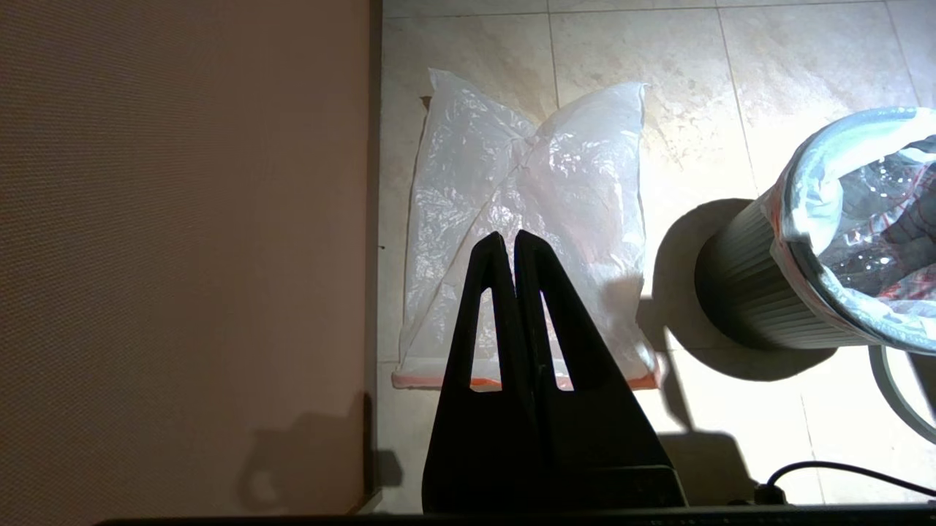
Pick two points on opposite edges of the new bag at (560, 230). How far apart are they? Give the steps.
Physical size ≈ 34.3 cm
Opposite edges: (409, 230), (643, 230)
Size in pixels = 643 - 409 = 234 px
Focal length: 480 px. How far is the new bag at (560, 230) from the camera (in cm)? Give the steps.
Distance = focal length × physical size / size in pixels = 480 × 34.3 / 234 = 70.4 cm
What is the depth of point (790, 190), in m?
0.472
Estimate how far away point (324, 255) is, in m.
0.518
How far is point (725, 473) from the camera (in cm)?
66.5
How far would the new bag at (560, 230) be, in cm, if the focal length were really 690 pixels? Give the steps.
Distance = focal length × physical size / size in pixels = 690 × 34.3 / 234 = 101.1 cm
